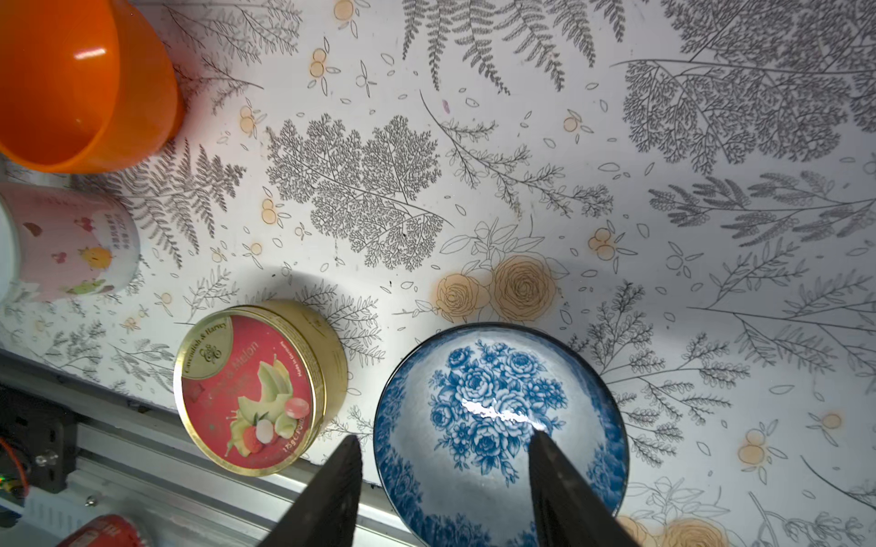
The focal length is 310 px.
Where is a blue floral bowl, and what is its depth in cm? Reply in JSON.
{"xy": [491, 380], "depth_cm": 19.0}
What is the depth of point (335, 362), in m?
0.200
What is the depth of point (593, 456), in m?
0.154
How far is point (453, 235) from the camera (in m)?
0.194
